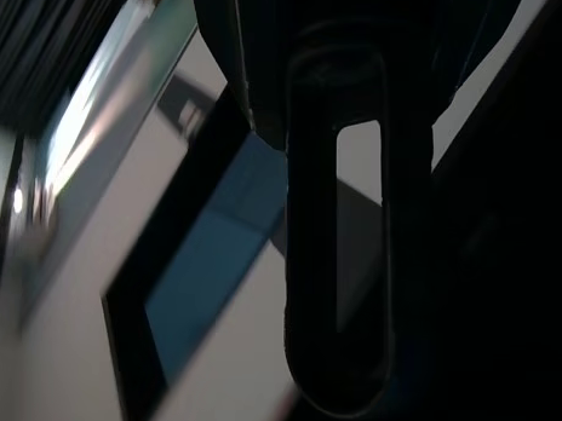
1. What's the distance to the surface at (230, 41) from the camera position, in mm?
around 66 millimetres
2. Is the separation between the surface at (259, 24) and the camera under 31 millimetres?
no
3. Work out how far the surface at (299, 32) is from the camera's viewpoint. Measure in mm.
around 66 millimetres
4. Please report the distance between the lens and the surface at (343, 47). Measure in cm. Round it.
around 7 centimetres
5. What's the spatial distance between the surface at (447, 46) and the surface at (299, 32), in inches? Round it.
around 1 inch
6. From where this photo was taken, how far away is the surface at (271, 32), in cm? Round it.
around 6 centimetres
